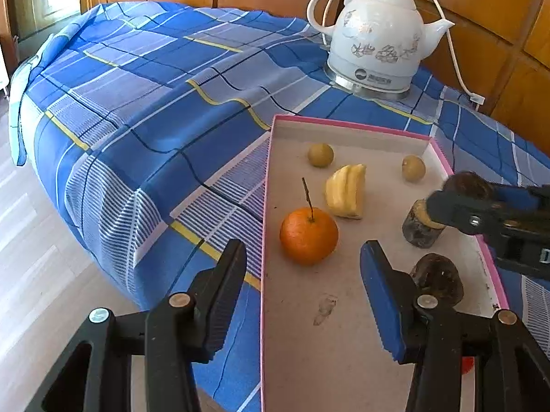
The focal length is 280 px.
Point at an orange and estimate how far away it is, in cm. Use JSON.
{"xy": [308, 236], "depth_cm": 18.4}
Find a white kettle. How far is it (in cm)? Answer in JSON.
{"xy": [378, 40], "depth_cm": 35.9}
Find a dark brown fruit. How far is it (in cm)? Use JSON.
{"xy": [470, 182], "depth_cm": 15.4}
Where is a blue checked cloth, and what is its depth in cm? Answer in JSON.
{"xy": [144, 91], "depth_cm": 34.0}
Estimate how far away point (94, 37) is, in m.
0.472
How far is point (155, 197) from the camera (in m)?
0.203
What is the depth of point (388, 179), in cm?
28.2
